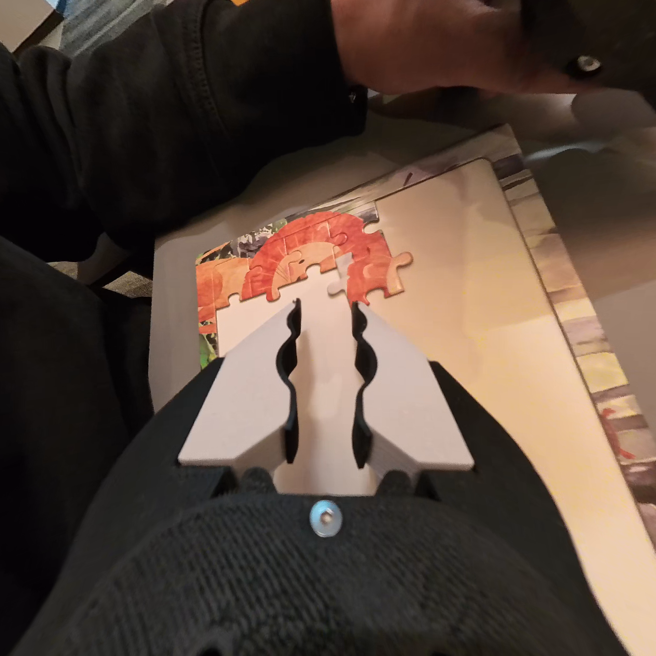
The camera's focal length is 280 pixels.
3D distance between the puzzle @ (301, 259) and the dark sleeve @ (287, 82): 9.3 cm.
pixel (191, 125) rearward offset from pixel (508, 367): 4.7 cm.
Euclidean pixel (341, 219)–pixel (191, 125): 11.1 cm.
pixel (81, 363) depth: 18.1 cm.
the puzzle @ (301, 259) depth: 18.0 cm.
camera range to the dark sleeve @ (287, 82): 14.9 cm.
